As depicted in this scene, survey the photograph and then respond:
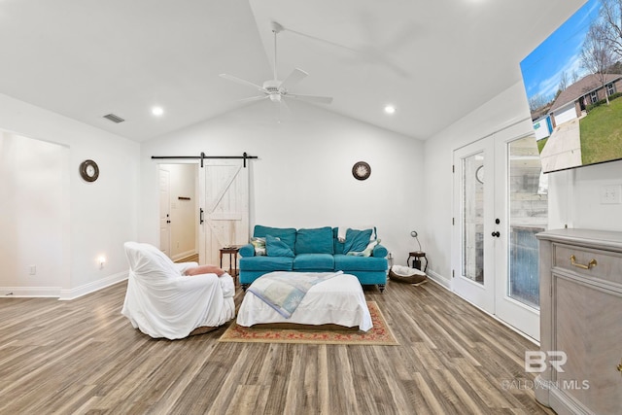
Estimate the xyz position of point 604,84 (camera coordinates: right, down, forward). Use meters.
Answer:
(1.61, -0.68, 1.51)

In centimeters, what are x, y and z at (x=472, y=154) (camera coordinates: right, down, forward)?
(214, -71, 365)

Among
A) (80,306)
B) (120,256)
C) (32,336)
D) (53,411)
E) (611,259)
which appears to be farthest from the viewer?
(120,256)

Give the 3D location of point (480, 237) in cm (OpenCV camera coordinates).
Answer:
(215, 38, 349)

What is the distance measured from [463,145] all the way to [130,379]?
447cm

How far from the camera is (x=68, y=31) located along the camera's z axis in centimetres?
261

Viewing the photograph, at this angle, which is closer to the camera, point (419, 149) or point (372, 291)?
point (372, 291)

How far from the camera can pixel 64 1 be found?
233 cm

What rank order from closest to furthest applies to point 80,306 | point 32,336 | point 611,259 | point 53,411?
point 611,259
point 53,411
point 32,336
point 80,306

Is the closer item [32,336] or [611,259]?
[611,259]

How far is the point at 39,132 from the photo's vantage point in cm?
352

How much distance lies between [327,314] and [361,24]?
9.41 feet

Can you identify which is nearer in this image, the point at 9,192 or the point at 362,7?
the point at 362,7

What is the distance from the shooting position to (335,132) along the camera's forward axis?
5.34m

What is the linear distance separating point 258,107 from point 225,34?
2146mm

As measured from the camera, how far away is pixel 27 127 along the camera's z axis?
3.38m

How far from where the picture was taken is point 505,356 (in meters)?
2.31

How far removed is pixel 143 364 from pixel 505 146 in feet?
13.2

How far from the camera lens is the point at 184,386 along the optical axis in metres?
1.96

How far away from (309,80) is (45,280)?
4.89 metres

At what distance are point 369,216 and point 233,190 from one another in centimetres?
267

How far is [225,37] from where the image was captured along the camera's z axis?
130 inches

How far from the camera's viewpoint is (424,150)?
209 inches
